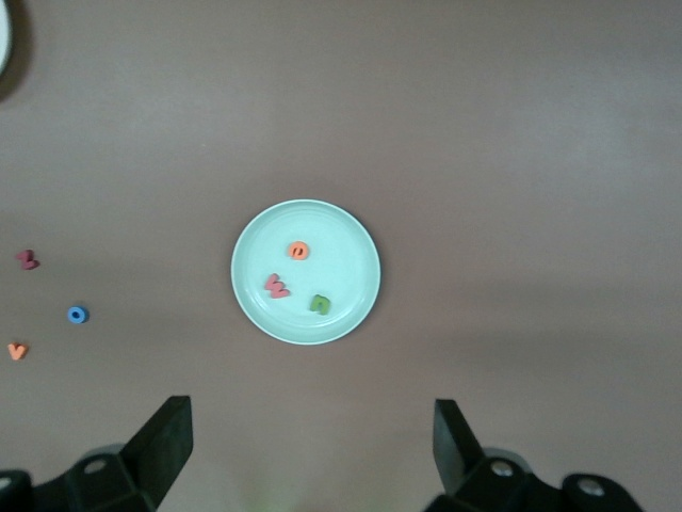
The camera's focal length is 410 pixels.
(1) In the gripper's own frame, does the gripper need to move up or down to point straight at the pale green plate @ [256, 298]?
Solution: Move the gripper down.
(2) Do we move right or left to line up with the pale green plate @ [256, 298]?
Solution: Left, judging by the image.
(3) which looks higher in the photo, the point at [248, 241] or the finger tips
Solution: In the photo, the point at [248, 241] appears higher than the finger tips.
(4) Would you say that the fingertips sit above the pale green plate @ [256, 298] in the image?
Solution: No.
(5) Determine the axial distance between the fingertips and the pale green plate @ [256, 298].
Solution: 16.0 inches along the approach axis.
